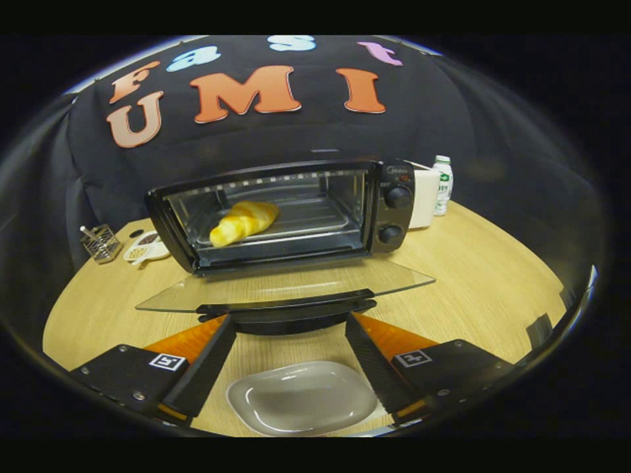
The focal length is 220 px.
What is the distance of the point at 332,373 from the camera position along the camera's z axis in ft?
0.58

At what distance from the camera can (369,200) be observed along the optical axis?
0.29 metres

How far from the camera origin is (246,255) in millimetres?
331

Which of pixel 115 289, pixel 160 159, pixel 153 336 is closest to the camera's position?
pixel 153 336

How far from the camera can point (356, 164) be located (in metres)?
0.27

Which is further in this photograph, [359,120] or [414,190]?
[359,120]

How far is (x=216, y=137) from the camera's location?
0.65 metres

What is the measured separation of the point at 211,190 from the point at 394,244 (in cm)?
28.5

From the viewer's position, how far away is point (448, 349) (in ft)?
0.25

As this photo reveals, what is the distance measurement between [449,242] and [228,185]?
0.45 m

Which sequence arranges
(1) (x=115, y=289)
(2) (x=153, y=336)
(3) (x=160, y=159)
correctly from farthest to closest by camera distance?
(3) (x=160, y=159) → (1) (x=115, y=289) → (2) (x=153, y=336)

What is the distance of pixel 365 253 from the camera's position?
0.34 metres

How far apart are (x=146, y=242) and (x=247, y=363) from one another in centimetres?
47.9

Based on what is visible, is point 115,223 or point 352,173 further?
point 115,223

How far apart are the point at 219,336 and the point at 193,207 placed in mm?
291

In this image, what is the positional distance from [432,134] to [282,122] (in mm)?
653

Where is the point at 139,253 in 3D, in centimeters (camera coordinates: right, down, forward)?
(-41.8, 4.4, 38.9)

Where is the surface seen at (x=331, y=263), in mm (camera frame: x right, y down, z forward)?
(28, 52, 368)

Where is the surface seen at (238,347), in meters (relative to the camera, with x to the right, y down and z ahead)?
(-0.088, 0.153, 0.212)

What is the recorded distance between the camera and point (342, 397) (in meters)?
0.15

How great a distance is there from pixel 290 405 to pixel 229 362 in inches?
3.65

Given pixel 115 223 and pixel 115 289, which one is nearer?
pixel 115 289

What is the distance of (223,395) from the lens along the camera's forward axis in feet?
0.48
